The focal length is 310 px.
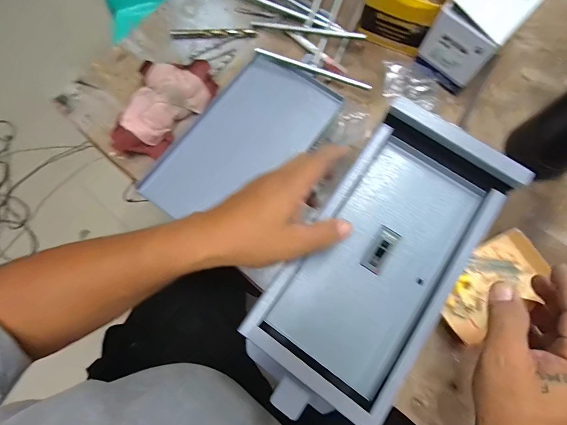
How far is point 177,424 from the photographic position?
271mm

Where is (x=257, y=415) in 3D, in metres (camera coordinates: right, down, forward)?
(-0.030, 0.234, 0.362)

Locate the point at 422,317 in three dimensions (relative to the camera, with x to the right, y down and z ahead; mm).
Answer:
(134, 102, 304)

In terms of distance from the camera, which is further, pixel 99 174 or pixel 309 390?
pixel 99 174

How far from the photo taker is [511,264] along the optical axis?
41.3cm

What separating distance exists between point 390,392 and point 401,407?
125 millimetres

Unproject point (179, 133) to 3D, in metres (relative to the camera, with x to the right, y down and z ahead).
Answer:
(-0.151, -0.114, 0.456)

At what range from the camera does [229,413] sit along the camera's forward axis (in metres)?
0.330

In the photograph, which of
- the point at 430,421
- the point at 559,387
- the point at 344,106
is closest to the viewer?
the point at 559,387

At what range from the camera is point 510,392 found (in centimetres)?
23.5

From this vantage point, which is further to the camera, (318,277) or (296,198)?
(318,277)

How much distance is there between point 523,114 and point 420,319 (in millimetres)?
374

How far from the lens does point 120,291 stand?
0.962 feet

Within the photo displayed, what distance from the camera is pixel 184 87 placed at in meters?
0.446

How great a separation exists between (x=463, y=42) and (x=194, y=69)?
14.52 inches

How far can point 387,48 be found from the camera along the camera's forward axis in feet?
1.618

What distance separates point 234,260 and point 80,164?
1.144 meters

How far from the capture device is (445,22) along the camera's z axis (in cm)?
41.3

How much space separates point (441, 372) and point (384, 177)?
24.4cm

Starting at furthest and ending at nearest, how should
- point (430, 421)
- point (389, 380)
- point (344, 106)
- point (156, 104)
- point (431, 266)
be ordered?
point (344, 106) > point (156, 104) > point (430, 421) > point (431, 266) > point (389, 380)

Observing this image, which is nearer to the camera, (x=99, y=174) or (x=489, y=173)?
(x=489, y=173)

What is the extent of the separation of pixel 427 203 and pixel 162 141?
0.362 meters

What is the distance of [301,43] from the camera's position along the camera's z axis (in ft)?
1.621
